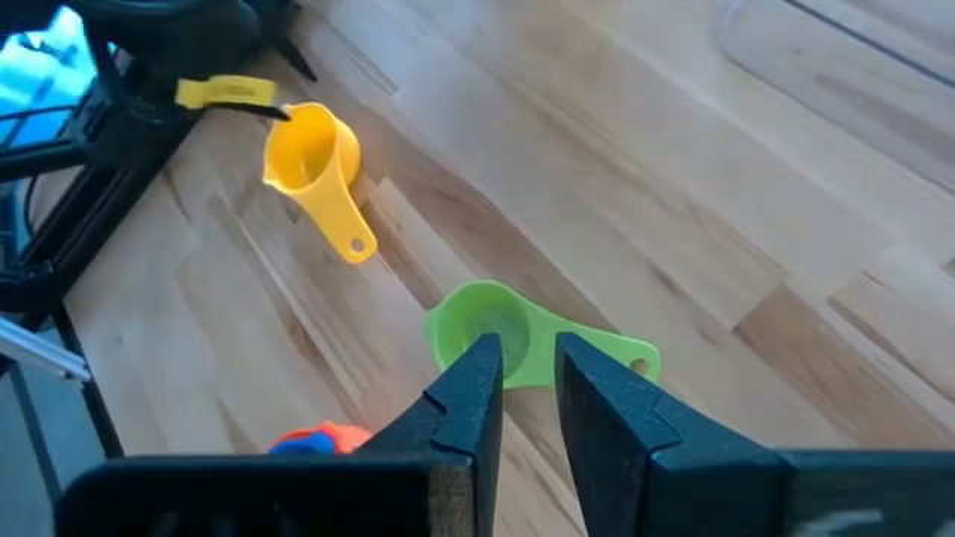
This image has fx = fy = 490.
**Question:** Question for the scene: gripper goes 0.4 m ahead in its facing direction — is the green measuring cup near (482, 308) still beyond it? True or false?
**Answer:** false

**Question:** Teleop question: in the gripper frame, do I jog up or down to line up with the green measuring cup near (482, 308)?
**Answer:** down

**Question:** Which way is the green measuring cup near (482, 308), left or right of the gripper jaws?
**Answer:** left

